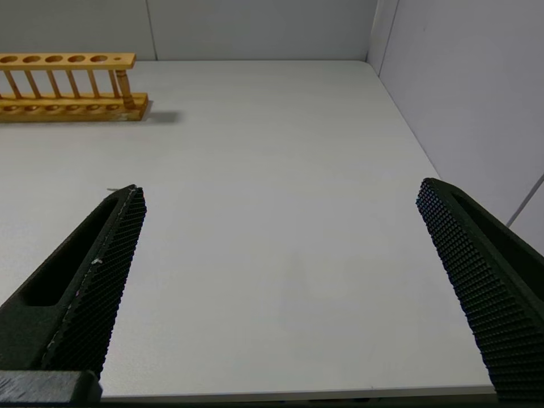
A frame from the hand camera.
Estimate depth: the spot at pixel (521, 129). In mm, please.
366

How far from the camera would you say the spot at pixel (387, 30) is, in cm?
67.9

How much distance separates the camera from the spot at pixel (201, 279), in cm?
31.6

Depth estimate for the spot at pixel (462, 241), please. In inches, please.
3.9

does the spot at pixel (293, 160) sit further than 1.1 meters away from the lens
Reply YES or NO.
NO

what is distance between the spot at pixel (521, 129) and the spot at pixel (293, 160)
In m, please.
0.247

